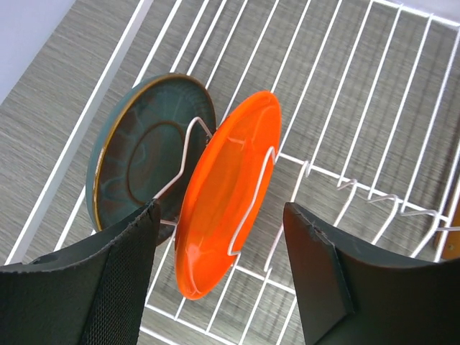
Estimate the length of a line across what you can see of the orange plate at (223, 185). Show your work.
True size ≈ 12.9 cm
Edge pixels: (183, 295), (262, 91)
Size in pixels = √((262 - 183)² + (295 - 91)²) = 219 px
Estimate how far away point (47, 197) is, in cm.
27.9
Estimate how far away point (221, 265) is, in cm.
22.1
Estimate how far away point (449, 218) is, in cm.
26.0
